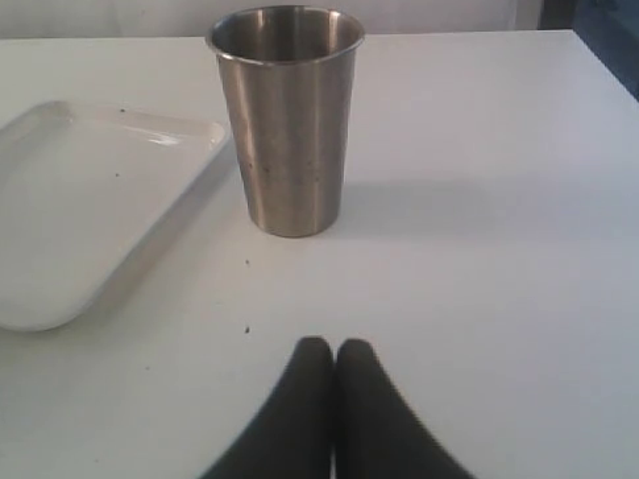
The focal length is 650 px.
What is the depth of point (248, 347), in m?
0.338
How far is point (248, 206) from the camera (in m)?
0.424
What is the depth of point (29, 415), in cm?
30.5
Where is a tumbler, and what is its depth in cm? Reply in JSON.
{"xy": [287, 122], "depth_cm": 35.1}
